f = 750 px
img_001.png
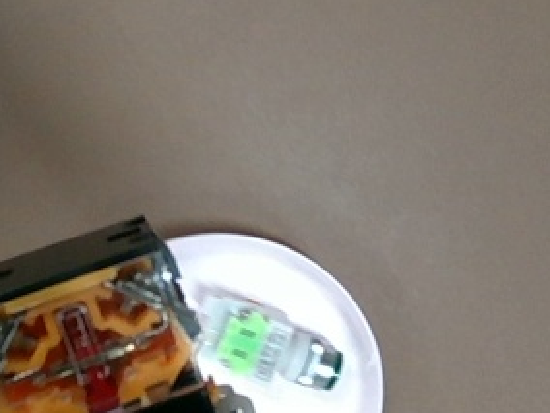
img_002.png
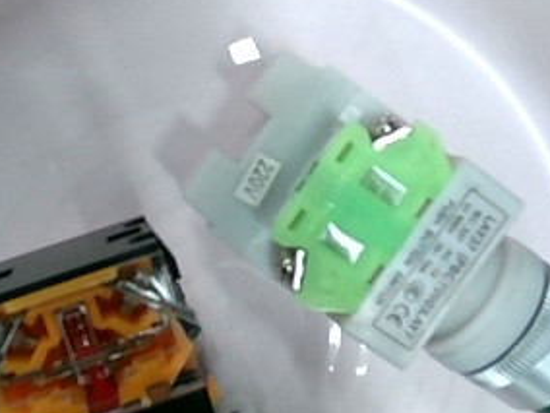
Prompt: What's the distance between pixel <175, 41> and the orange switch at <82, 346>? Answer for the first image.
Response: Best guess: 30.6 cm.

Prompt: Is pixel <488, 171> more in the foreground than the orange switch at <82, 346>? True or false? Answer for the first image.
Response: false

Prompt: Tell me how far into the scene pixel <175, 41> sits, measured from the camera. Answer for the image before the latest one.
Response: About 40.4 cm from the camera.

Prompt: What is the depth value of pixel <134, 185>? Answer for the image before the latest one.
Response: Looks like 41.2 cm.

